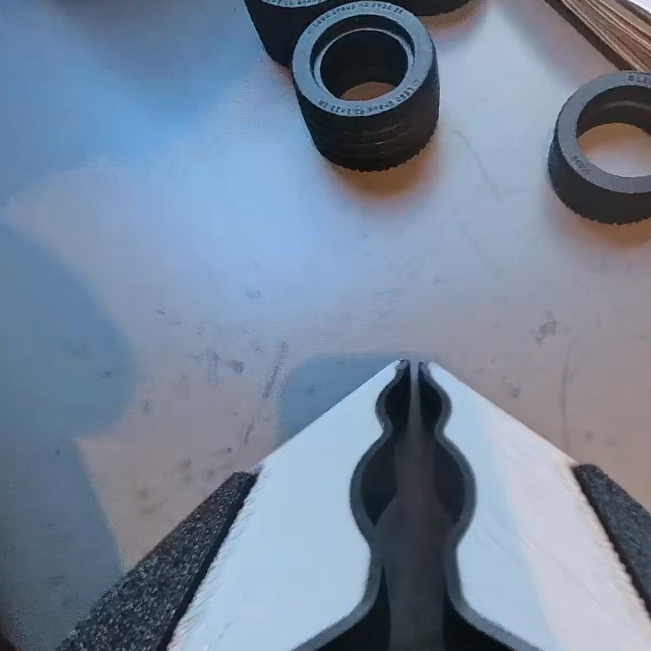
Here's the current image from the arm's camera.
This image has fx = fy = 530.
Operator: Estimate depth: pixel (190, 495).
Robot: 6.1 in
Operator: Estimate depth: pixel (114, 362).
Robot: 7.0 in
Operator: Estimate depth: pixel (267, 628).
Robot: 2.6 in
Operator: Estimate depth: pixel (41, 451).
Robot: 6.7 in
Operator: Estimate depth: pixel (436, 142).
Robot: 7.2 in
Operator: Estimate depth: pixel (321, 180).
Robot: 7.4 in
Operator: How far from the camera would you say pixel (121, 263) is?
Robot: 7.5 in
